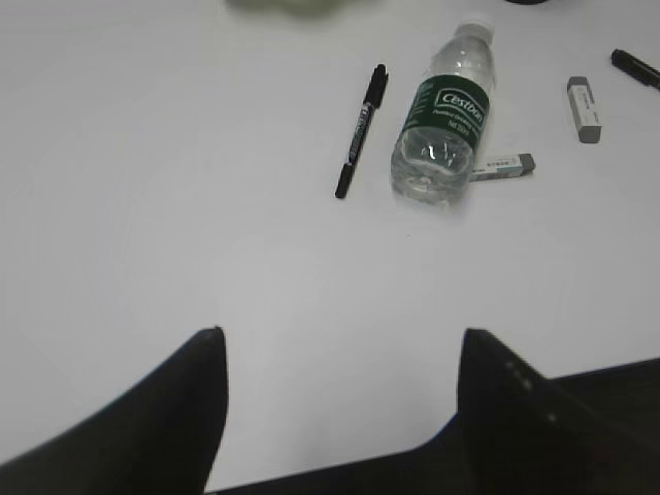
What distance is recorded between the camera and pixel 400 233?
378 millimetres

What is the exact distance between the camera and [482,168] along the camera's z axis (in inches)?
15.54

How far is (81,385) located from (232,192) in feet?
0.545

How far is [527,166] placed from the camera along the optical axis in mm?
397

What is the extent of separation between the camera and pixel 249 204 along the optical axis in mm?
388

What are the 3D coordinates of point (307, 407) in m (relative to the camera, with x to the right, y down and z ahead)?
(-0.014, 0.112, 0.319)

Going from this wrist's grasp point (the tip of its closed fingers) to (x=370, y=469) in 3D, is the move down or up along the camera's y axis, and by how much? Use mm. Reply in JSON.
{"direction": "down", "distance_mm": 112}

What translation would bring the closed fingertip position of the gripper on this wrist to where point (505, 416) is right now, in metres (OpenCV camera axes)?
(0.029, 0.001, -0.030)

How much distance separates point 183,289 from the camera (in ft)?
1.164

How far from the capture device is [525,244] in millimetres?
375

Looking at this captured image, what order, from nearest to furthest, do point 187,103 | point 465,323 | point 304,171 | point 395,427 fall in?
point 395,427 < point 465,323 < point 304,171 < point 187,103

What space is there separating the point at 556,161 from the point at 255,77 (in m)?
0.264

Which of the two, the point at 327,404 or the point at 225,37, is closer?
the point at 327,404

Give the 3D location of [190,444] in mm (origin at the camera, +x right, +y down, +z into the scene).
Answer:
(-26, 40, 96)

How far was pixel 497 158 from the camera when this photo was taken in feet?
1.313

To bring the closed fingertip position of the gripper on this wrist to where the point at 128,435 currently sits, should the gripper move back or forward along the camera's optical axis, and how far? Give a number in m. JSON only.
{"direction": "back", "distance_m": 0.045}

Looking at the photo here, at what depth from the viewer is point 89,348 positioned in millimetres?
335

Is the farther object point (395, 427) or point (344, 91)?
point (344, 91)

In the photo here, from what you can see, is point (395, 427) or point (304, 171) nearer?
point (395, 427)

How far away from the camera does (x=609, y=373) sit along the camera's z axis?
1.089ft

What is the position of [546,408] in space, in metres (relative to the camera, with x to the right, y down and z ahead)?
(0.035, 0.029, 0.083)

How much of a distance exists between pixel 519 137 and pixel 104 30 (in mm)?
387

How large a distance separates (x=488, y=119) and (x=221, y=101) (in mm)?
228

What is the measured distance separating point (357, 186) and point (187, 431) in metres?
0.316

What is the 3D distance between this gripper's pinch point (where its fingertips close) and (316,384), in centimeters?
21.6

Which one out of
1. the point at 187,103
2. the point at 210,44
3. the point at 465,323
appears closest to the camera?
the point at 465,323

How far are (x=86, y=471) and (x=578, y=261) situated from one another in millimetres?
369
